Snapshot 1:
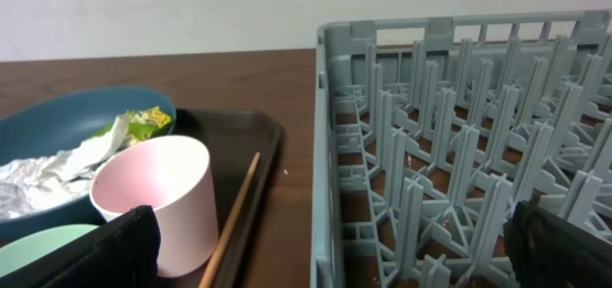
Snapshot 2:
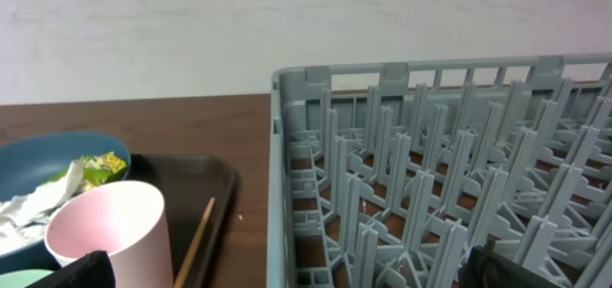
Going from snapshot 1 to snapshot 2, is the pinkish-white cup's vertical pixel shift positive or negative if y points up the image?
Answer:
Negative.
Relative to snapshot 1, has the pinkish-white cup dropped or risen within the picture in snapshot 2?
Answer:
Dropped.
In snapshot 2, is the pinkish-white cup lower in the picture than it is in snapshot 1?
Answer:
Yes.
